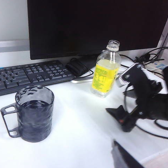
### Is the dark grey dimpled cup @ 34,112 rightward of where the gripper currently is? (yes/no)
no

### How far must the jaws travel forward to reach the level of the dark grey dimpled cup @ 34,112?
I'd say 6.4 in.

